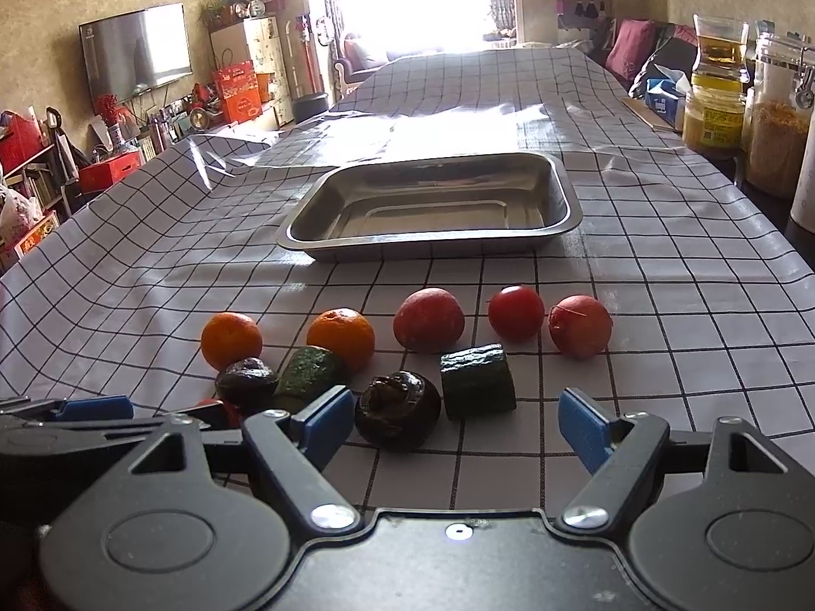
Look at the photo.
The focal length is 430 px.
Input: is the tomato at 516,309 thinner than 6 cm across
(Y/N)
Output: Y
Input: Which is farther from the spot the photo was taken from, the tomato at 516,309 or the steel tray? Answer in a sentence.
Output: The more distant is the steel tray.
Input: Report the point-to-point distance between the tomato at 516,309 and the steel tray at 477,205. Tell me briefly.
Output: Just about 19.2 cm.
